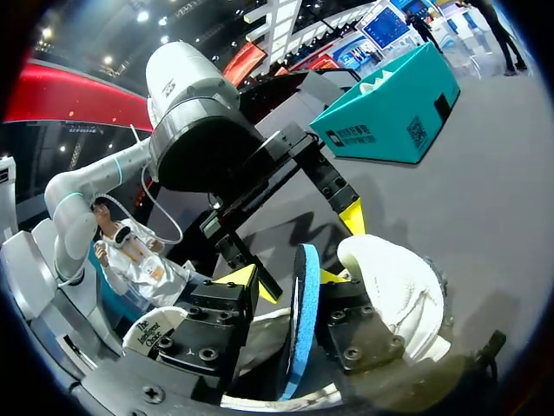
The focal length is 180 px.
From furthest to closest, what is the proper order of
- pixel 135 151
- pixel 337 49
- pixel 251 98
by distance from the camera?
pixel 337 49 > pixel 251 98 > pixel 135 151

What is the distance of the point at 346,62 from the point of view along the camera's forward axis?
15.264 ft

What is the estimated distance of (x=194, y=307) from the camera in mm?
71

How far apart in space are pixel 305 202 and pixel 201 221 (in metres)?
2.45

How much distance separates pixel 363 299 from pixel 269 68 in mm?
6779

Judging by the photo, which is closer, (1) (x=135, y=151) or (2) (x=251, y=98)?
(1) (x=135, y=151)

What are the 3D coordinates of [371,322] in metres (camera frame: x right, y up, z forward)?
(0.038, -0.048, 0.057)

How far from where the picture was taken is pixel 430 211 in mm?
167

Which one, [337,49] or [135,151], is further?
[337,49]

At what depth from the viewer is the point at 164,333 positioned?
9.2 centimetres

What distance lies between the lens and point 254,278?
103 mm

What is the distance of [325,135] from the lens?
0.50 m

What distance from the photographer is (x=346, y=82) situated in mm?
2220

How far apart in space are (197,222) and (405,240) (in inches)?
110.04

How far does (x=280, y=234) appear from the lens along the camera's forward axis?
475 millimetres

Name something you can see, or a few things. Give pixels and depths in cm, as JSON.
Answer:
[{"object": "blue underside", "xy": [304, 320], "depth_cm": 6.1}]

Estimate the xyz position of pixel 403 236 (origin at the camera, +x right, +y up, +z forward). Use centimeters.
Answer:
(15.1, -3.7, 18.2)

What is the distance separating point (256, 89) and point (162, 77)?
2.51m
